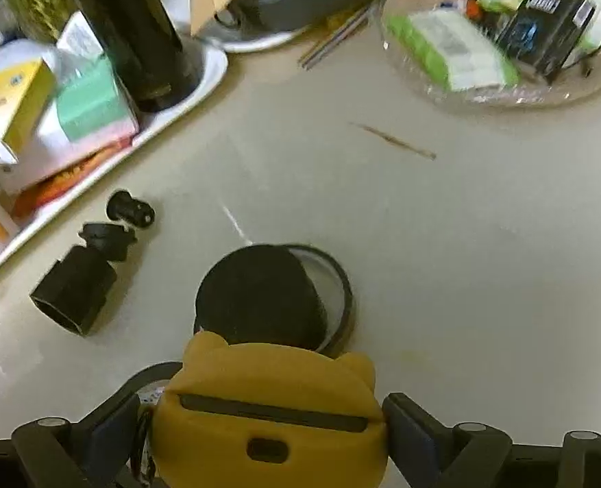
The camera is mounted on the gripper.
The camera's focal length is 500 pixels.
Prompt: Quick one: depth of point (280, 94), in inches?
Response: It's 16.4 inches away.

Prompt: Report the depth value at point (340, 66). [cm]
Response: About 41.7 centimetres from the camera.

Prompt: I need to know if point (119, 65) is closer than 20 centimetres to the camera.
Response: nope

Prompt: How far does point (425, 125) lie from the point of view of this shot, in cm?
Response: It's about 34.3 centimetres away.

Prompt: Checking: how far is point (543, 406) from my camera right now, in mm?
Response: 212 millimetres from the camera.

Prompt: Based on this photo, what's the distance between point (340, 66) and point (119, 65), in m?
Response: It's about 0.190 metres.

